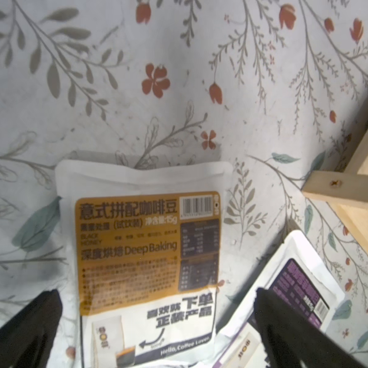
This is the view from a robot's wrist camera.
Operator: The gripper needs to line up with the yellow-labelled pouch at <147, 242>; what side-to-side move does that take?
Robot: For the yellow-labelled pouch at <147, 242>: 0.004 m to the left.
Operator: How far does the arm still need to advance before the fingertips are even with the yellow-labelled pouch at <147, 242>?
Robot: Something like 0.020 m.
